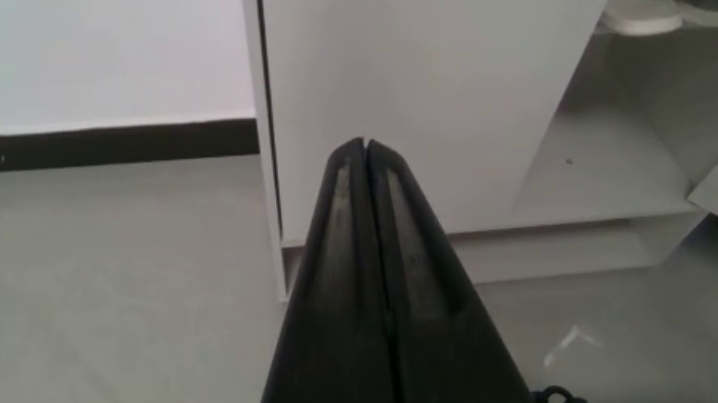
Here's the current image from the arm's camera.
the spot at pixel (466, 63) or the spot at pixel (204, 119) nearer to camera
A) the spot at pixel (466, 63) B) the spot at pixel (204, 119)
A)
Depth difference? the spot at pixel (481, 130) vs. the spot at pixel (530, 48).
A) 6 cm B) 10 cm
A)
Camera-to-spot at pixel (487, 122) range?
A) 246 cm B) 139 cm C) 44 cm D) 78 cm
C)
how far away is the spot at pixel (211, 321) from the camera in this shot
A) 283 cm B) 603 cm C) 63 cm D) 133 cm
C)
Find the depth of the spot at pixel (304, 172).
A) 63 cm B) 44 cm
B)
